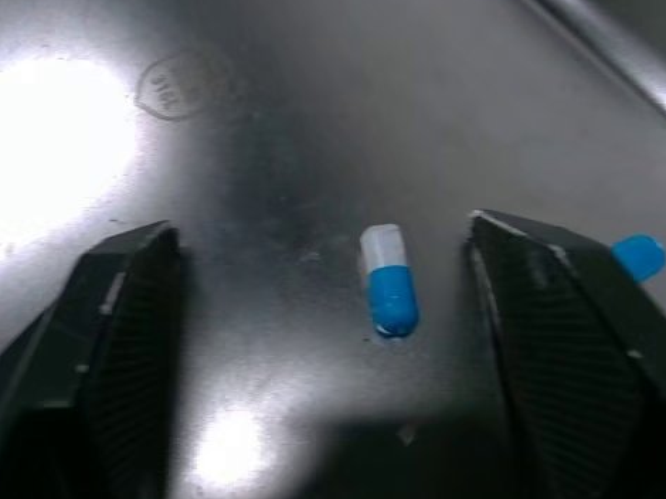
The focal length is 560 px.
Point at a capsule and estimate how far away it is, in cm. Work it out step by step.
Pixel: (391, 292)
Opposite edges: (379, 226), (399, 336)
Apparent span = √((399 - 379)² + (336 - 226)²) = 112 px
Physical span ≈ 2.0 cm
Depth = focal length · physical span / apparent span = 560 · 2.0 / 112 = 10.0 cm
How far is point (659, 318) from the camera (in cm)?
6.3
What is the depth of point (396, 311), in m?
0.092
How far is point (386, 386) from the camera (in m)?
0.090
